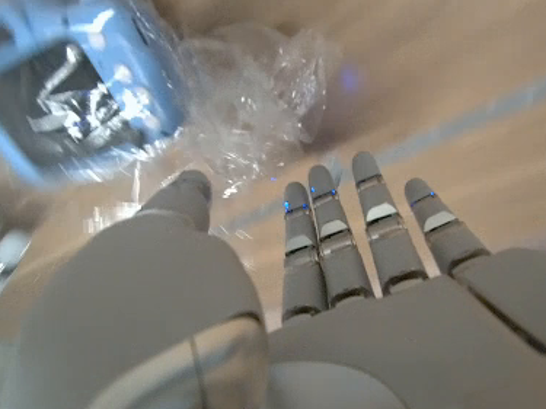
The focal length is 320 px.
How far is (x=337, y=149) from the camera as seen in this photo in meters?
0.25

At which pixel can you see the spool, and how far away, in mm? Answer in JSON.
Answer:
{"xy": [67, 79], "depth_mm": 140}

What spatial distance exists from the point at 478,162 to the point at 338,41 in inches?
7.31

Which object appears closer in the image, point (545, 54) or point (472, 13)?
point (472, 13)

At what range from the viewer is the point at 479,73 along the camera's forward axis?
198mm

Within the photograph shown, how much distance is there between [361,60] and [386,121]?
0.190ft

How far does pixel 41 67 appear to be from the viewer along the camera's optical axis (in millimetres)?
138

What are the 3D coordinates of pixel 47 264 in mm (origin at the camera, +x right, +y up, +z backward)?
(-285, -70, -428)

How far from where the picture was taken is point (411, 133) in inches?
9.58

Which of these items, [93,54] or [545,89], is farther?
[545,89]

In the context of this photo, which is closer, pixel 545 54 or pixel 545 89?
pixel 545 54

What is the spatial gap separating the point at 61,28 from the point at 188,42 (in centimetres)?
4.9

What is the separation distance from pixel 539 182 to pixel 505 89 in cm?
16.3

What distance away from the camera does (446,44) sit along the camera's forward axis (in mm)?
180

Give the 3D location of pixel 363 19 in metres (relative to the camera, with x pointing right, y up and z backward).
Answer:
(0.047, 0.087, -0.167)

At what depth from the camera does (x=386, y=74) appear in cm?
19.6

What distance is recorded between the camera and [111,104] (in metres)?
0.14

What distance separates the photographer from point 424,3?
0.16m

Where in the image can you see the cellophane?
(256, 88)
